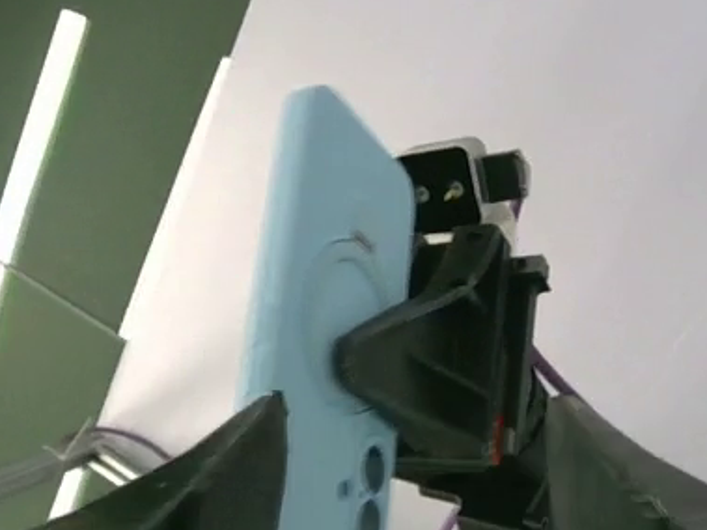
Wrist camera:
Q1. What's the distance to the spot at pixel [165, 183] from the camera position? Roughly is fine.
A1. The depth is 1104 millimeters.

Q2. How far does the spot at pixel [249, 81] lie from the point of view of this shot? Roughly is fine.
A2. 879 millimeters or so.

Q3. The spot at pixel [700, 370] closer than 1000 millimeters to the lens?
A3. yes

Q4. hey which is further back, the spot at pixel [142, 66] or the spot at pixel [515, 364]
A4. The spot at pixel [142, 66] is the farther one.

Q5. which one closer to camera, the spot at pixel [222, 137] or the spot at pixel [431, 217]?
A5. the spot at pixel [431, 217]

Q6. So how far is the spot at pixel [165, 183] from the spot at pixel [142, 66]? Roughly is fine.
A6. It's about 168 millimeters.

